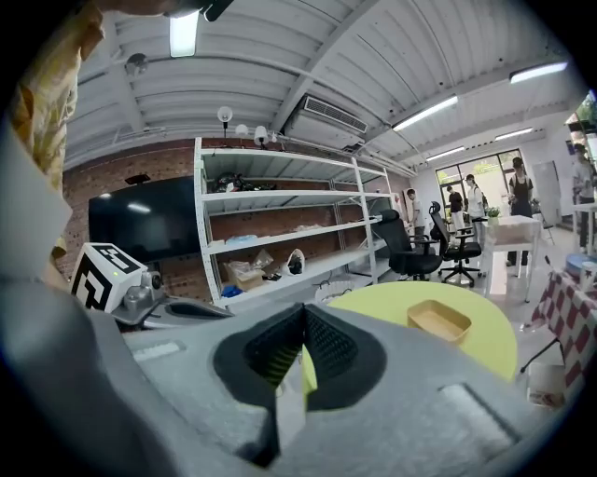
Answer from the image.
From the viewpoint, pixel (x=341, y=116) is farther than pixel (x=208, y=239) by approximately 0.32m.
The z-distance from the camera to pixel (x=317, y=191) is 1.53m.
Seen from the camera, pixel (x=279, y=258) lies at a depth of 1.97m.
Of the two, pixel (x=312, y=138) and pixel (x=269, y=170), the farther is pixel (x=312, y=138).
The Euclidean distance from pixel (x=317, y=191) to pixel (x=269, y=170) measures 0.69m.
